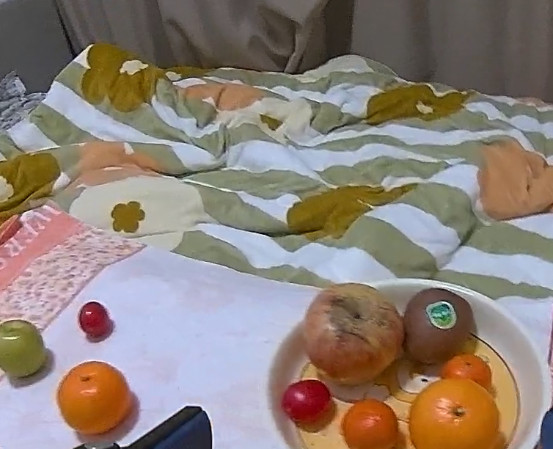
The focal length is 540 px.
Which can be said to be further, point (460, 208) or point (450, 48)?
point (450, 48)

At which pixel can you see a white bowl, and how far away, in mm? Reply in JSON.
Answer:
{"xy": [536, 392], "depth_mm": 327}

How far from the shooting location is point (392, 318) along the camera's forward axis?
367mm

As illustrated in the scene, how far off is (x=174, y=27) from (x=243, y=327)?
4.437ft

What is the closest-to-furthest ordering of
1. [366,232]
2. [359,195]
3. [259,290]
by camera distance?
[259,290] → [366,232] → [359,195]

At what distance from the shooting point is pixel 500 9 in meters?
1.262

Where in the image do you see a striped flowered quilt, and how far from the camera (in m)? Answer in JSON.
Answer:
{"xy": [366, 185], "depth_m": 0.991}

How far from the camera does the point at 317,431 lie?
35.8 centimetres

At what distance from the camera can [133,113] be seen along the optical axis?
1.244 metres

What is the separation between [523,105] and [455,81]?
0.950 feet

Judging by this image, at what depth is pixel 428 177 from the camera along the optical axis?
3.106 ft

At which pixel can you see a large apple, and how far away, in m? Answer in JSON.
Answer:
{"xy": [351, 331], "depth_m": 0.355}

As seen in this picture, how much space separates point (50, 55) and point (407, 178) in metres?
1.412

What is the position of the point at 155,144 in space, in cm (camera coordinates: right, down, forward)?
(-26.8, -17.7, 117.3)

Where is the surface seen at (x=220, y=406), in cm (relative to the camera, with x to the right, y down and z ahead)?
(-4.5, 13.5, 39.8)

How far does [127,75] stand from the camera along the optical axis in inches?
51.21

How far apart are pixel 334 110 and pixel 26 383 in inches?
36.99

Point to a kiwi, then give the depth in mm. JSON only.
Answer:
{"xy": [438, 324], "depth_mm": 373}

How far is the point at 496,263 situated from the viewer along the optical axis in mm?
772

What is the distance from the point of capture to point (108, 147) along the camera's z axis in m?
1.171

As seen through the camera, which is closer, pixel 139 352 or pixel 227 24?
pixel 139 352
